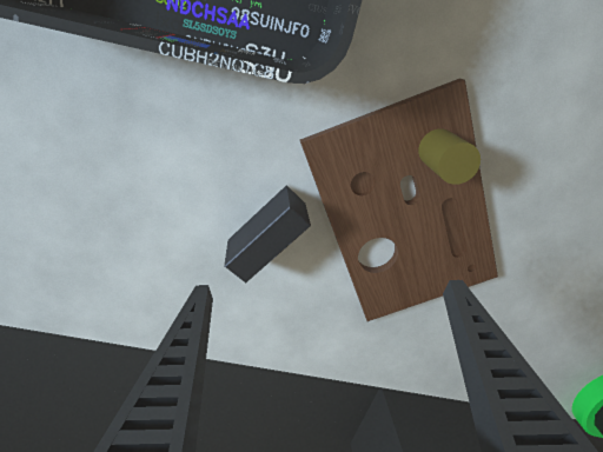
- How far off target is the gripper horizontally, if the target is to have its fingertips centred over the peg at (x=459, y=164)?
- Roughly 0.112 m
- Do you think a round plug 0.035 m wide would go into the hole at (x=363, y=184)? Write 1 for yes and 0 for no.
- 0
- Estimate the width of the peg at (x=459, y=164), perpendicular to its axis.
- Roughly 0.029 m
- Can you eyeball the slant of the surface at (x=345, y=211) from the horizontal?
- Roughly 0°
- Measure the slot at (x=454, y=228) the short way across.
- Roughly 0.014 m
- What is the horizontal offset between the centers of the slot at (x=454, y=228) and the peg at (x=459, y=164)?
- Roughly 0.075 m
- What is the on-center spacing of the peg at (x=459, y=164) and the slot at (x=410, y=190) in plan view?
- Roughly 0.038 m
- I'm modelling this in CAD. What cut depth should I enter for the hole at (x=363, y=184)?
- Roughly 0.006 m
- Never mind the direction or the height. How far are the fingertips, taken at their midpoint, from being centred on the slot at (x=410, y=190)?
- Roughly 0.102 m
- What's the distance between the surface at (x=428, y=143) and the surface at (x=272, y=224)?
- Roughly 0.127 m
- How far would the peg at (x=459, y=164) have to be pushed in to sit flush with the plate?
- Roughly 0.039 m
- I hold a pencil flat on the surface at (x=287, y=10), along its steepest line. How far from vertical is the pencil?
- Roughly 90°
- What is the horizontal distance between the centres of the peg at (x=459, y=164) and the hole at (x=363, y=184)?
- Roughly 0.062 m
